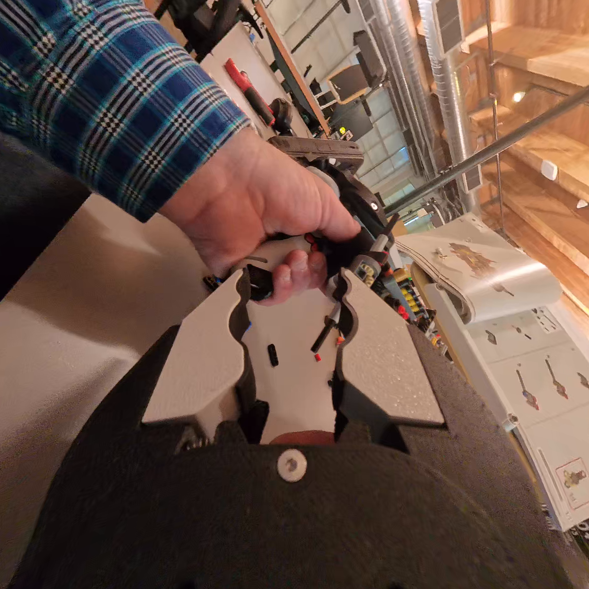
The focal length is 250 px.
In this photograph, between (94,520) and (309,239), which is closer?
(94,520)

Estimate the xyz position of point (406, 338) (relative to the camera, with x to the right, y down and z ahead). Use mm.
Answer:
(39, 15, 86)

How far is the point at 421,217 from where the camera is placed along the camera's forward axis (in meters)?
4.115

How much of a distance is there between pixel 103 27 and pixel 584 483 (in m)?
0.581

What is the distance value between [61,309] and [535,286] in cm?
56.7

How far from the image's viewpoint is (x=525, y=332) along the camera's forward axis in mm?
386

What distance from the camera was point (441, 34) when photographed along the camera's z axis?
3456 millimetres

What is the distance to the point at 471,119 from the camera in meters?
4.569

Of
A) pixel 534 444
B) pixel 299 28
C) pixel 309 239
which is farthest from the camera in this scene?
pixel 299 28

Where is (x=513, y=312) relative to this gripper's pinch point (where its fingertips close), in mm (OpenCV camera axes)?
(339, 43, 229)

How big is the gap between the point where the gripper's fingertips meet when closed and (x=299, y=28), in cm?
625.7

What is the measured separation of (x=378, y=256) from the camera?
16.5 centimetres

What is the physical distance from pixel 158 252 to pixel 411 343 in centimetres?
19.3

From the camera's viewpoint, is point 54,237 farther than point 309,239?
No

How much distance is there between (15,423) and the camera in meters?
0.100

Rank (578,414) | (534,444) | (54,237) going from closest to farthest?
(54,237) < (534,444) < (578,414)

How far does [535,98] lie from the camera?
3.494m

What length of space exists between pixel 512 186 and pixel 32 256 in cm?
654.5

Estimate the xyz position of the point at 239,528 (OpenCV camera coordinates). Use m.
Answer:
(-0.009, 0.039, 0.041)

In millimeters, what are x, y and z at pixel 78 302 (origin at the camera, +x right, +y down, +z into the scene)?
(-119, 4, 137)

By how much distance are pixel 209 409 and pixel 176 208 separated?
0.373 feet

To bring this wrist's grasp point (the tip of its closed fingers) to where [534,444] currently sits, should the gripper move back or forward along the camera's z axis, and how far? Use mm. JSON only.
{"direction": "forward", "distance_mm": 154}

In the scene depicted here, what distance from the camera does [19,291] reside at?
0.119 metres

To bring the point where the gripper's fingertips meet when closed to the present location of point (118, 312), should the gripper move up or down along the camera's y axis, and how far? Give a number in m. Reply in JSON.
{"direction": "down", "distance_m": 0.026}

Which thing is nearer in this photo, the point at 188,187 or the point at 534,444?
the point at 188,187

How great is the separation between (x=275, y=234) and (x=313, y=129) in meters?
2.092

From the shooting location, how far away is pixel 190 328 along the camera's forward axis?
8.9 cm
